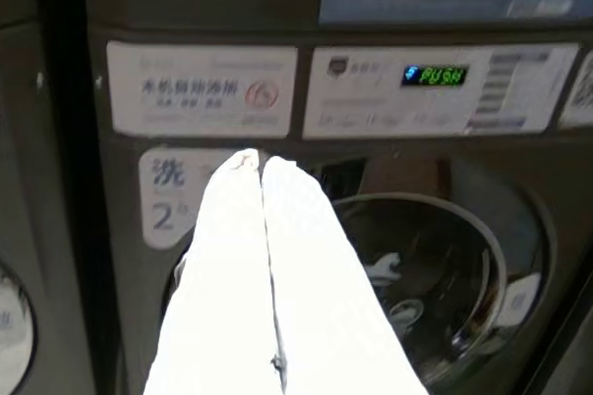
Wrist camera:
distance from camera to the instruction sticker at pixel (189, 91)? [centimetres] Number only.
69.1
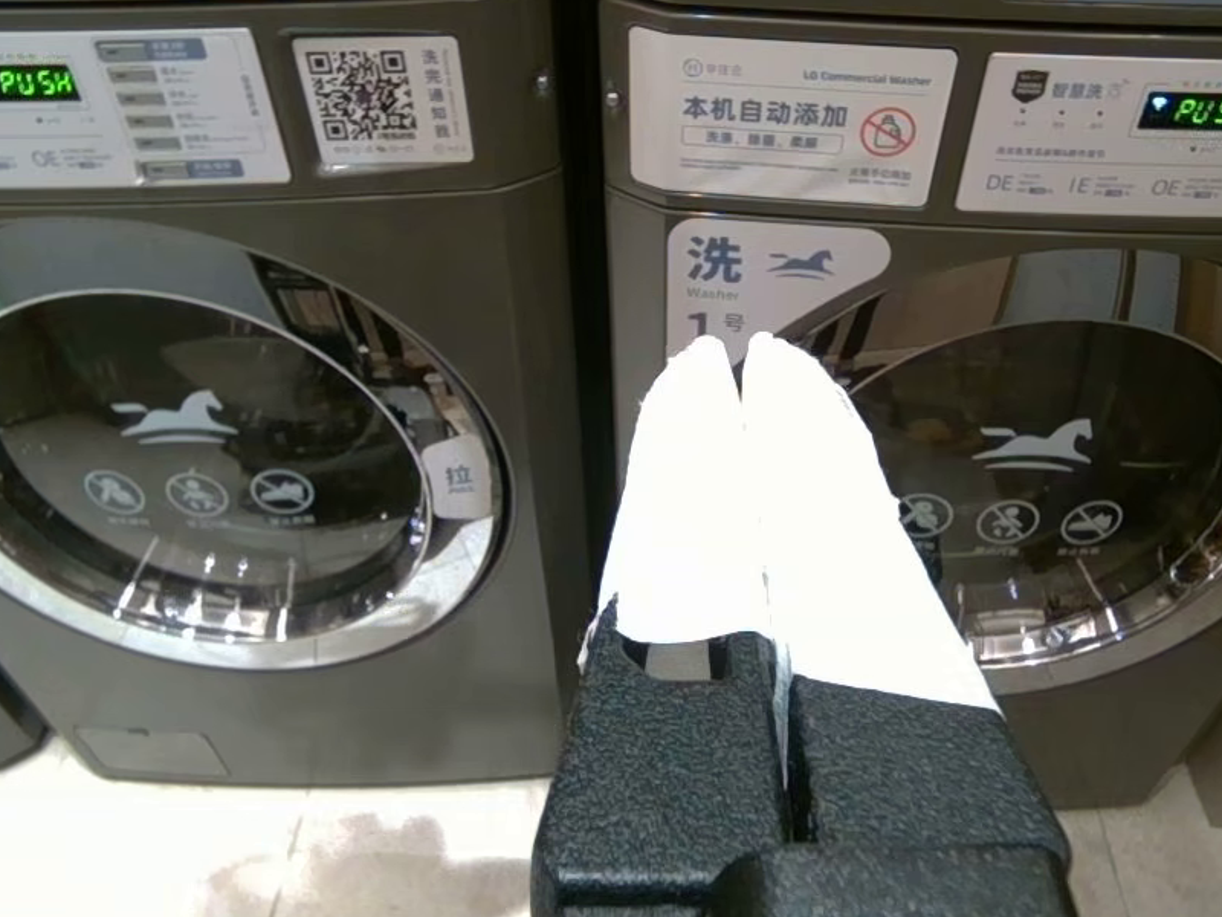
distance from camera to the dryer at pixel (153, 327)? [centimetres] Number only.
76.8
